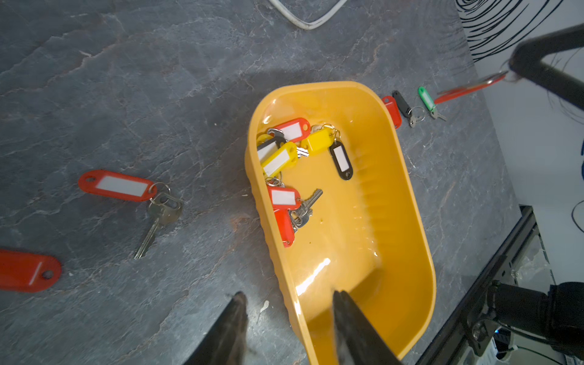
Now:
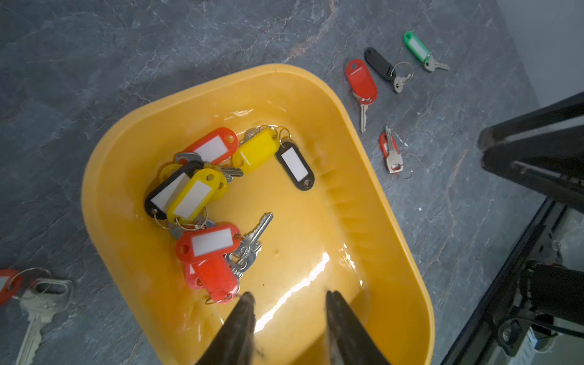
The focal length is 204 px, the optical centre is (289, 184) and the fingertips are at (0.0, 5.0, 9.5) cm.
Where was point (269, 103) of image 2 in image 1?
[336, 109]
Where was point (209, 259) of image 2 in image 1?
[280, 210]
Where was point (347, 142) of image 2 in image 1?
[390, 148]
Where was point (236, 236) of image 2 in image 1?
[297, 199]
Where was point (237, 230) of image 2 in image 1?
[298, 195]
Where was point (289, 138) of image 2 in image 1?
[339, 139]
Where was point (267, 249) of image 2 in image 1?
[315, 216]
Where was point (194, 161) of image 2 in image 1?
[278, 136]
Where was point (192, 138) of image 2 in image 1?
[280, 120]
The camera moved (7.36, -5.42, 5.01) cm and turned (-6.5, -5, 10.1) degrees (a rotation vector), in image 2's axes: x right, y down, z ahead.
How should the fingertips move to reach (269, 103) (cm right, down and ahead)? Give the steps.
Match in image 1: (336, 109)
Lens distortion: small
Corrected for the turn = (336, 109) rotated by (6.5, 5, -10.1) degrees = (341, 70)
Parallax in x = 341 - 269 = 72 px
Pixels from centre = 341 - 289 = 52 px
Depth = (focal length * move right - pixels from centre * move ahead) / parallax = (204 * 7.36 - 52 * 5.01) / 72 = (1501.44 - 260.52) / 72 = 1240.92 / 72 = 17.2 cm
Right of the camera ~ -1.7 cm
Down from the camera ~ -6.4 cm
Offset = (right, down, depth) - fingertips = (-1.7, -6.4, 17.2) - (0.0, 5.0, 9.5) = (-1.7, -11.4, 7.7) cm
Is that point where the fingertips would close? no
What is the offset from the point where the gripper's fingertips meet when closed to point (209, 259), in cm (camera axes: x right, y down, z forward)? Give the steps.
Match in image 1: (280, 210)
Lens distortion: small
Corrected for the turn = (280, 210) rotated by (6.5, 5, -10.1) degrees = (300, 186)
Parallax in x = 300 - 209 = 91 px
Pixels from centre = 300 - 289 = 11 px
Depth = (focal length * move right - pixels from centre * move ahead) / parallax = (204 * 7.36 - 11 * 5.01) / 91 = (1501.44 - 55.11) / 91 = 1446.33 / 91 = 15.9 cm
Right of the camera ~ -6.2 cm
Down from the camera ~ 5.5 cm
Offset = (right, down, depth) - fingertips = (-6.2, 5.5, 15.9) - (0.0, 5.0, 9.5) = (-6.2, 0.5, 6.4) cm
Is that point where the fingertips would close? no
